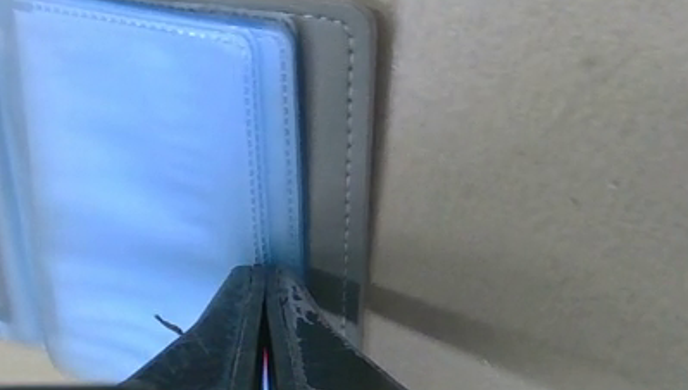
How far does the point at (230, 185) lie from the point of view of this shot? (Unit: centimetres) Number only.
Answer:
14.4
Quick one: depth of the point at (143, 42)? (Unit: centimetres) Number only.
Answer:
13.6
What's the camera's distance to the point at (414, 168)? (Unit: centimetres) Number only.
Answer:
13.7
